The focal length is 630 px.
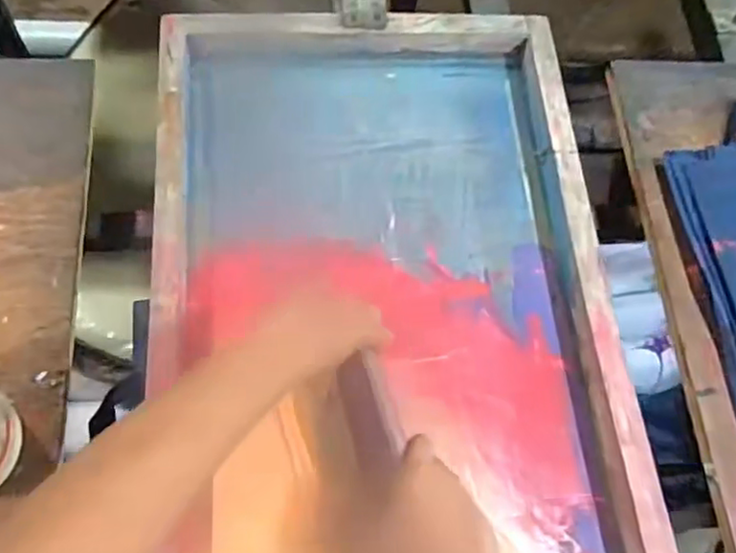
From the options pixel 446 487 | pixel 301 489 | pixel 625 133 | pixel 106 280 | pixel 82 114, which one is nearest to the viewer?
pixel 446 487

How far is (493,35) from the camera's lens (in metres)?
0.778

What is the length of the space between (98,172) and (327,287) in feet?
3.543

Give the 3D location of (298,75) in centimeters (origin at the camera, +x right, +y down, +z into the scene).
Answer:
(-8.3, -23.4, 74.0)

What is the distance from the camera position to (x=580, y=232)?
66.5 centimetres

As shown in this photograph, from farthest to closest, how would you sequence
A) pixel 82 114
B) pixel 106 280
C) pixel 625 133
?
pixel 106 280 → pixel 625 133 → pixel 82 114

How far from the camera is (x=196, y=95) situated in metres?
0.715

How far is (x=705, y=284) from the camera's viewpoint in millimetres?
687

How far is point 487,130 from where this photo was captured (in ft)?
2.446

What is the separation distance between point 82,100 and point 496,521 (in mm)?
621

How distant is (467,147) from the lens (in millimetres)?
731

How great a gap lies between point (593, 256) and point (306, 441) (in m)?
0.340

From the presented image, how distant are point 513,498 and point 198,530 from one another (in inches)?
11.29

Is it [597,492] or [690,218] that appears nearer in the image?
[597,492]

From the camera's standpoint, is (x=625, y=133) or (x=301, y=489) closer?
(x=301, y=489)

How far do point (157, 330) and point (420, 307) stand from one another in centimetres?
26.1

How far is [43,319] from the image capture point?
0.593 meters

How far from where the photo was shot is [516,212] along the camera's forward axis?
2.328 feet

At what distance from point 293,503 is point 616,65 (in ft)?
2.103

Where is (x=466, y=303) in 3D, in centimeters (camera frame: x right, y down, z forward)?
(10.0, 2.9, 65.3)

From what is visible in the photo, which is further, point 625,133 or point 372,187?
point 625,133

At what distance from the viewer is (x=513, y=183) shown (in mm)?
723

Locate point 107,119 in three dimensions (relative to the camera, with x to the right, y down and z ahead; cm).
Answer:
(-63.3, -37.9, 150.1)
